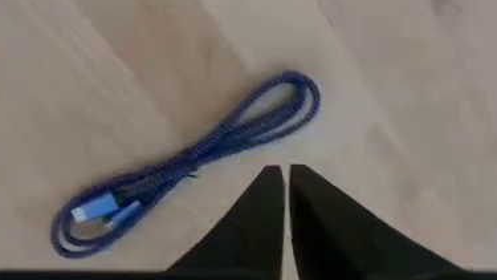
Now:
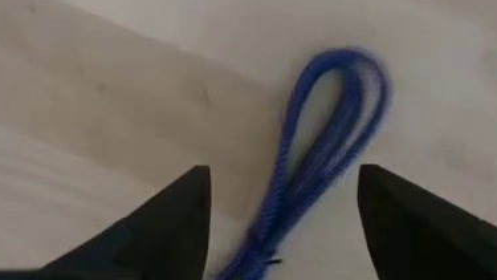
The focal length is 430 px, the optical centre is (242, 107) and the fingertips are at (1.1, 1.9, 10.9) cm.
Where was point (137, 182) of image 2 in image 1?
[134, 79]
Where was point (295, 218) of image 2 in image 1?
[220, 155]
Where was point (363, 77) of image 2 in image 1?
[305, 98]
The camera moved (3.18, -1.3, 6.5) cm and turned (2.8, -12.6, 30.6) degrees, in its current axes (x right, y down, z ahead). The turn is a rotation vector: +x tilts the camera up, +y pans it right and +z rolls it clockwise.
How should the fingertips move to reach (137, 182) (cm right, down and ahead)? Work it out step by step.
Same point in image 1: (134, 79)
Lens distortion: small
With the camera's turn undone = (134, 79) rotated by (-2.8, 12.6, -30.6) degrees = (233, 132)
Disparity in x = 233 - 137 = 96 px
Pixels from centre = 233 - 242 = -9 px
Depth = (focal length × move right - pixels from centre × move ahead) / disparity = (430 × 3.18 - (-9) × 6.5) / 96 = (1367.4 - (-58.5)) / 96 = 1425.9 / 96 = 14.9 cm
Right of the camera = (x - centre x) × depth / focal length = (137 - 242) × 14.9 / 430 = -3.6 cm
Down from the camera = (y - centre y) × depth / focal length = (182 - 107) × 14.9 / 430 = 2.6 cm
Offset = (right, down, depth) - fingertips = (-3.6, 2.6, 14.9) - (1.1, 1.9, 10.9) = (-4.7, 0.7, 4.0) cm
Between the fingers? no
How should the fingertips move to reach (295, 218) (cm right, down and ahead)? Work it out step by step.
Same point in image 1: (220, 155)
Lens distortion: small
With the camera's turn undone = (220, 155) rotated by (-2.8, 12.6, -30.6) degrees = (345, 156)
Disparity in y = 156 - 218 = -62 px
Pixels from centre = 156 - 107 = 49 px
Depth = (focal length × move down - pixels from centre × move ahead) / disparity = (430 × (-1.3) - 49 × 6.5) / (-62) = (-559 - 318.5) / (-62) = -877.5 / (-62) = 14.2 cm
Right of the camera = (x - centre x) × depth / focal length = (295 - 242) × 14.2 / 430 = 1.8 cm
Down from the camera = (y - centre y) × depth / focal length = (218 - 107) × 14.2 / 430 = 3.7 cm
Offset = (right, down, depth) - fingertips = (1.8, 3.7, 14.2) - (1.1, 1.9, 10.9) = (0.7, 1.8, 3.3) cm
Between the fingers? no
